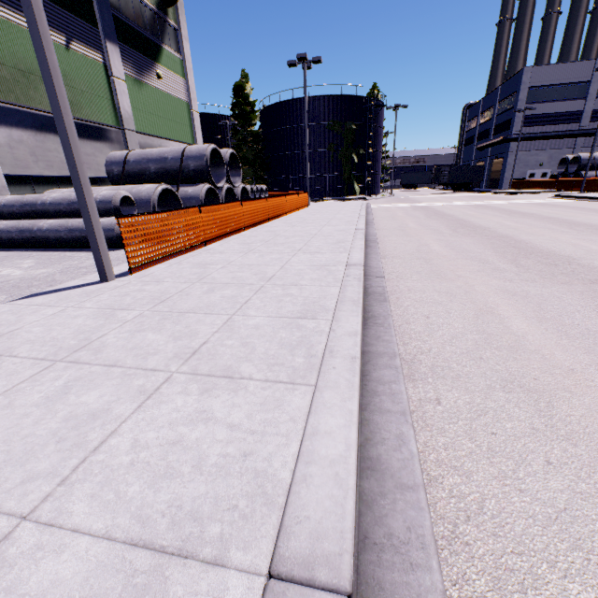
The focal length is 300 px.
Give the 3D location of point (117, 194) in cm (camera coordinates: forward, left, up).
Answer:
(966, 587, 337)

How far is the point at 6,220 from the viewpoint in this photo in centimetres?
1051

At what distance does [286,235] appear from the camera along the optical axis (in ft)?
32.0

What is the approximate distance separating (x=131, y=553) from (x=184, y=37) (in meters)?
30.0

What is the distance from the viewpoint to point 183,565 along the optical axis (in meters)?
1.26

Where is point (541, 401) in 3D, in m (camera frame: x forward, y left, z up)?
(2.47, -2.00, -0.84)

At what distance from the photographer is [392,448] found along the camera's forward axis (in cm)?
200

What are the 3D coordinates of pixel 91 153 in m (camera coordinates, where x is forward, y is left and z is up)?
(15.12, 10.51, 7.35)

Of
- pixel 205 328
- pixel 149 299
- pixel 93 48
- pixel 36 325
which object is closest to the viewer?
pixel 205 328

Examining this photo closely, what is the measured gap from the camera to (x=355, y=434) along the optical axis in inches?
73.0

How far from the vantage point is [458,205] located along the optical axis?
2223 cm

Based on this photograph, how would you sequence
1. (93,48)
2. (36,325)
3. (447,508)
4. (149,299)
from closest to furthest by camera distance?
(447,508) → (36,325) → (149,299) → (93,48)

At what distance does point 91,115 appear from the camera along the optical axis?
15.0 meters

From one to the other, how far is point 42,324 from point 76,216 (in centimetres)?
821

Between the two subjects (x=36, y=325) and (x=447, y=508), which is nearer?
(x=447, y=508)

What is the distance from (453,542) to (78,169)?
6.35 metres

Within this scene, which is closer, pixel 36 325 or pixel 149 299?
pixel 36 325

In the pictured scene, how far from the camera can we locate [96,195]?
9.73 m

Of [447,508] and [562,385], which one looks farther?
[562,385]

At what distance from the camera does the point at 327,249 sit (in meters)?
7.45

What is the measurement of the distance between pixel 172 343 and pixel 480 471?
283 centimetres

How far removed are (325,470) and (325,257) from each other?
5.31m

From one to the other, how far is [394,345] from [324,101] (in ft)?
140
